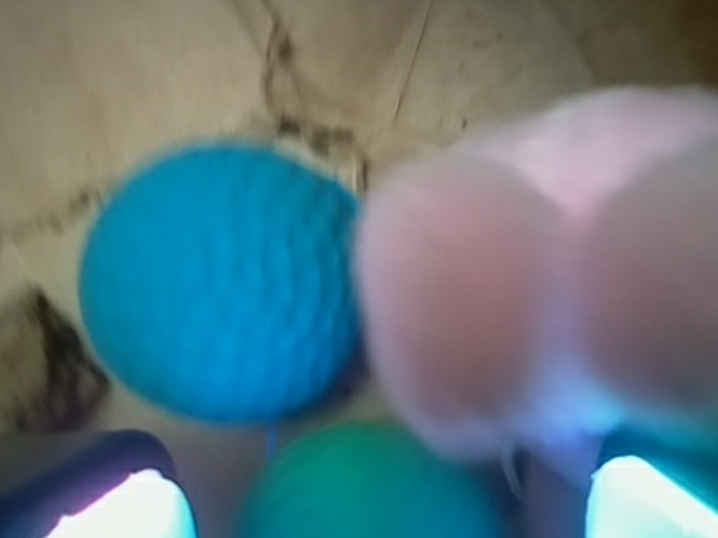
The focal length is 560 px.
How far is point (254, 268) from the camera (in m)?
0.079
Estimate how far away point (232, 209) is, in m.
0.080
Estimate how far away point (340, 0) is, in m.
0.100
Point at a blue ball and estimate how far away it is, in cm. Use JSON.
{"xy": [219, 291], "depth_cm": 7.8}
